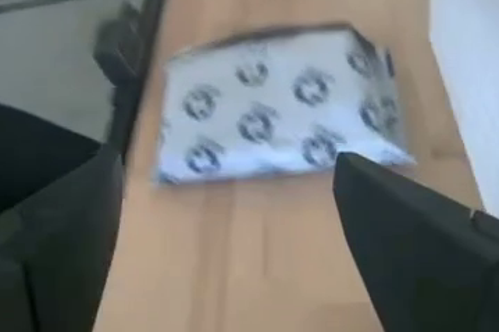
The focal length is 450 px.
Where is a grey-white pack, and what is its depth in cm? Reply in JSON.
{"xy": [282, 104], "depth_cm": 32.6}
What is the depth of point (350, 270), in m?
0.282
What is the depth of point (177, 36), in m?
0.481
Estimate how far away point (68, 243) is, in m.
0.071
